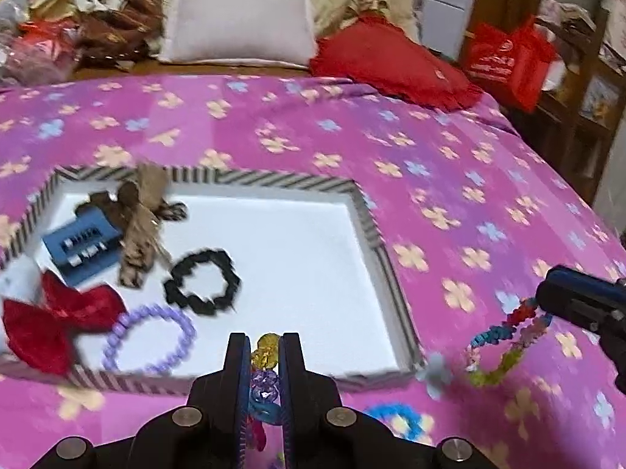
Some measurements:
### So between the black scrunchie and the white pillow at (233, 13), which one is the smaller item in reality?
black scrunchie

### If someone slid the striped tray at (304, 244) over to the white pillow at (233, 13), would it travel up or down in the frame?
up

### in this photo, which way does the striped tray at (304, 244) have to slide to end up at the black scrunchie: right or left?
left

